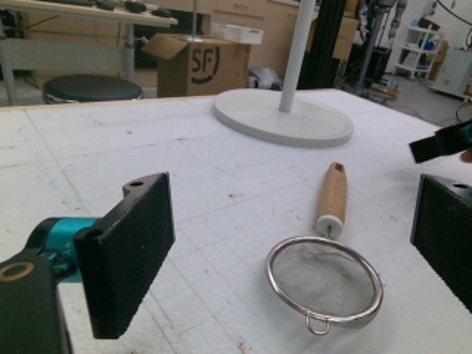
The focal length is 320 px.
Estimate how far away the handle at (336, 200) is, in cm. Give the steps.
True span ≈ 2.1 cm
Opposite edges: (321, 198), (346, 202)
Span in the image = sqrt((346 - 321)^2 + (202 - 198)^2) = 25 px
Distance = focal length * true span / span in the image = 320 * 2.1 / 25 = 26.9 cm
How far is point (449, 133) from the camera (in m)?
0.314
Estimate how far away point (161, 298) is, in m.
0.176
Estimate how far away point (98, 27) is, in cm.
197.8
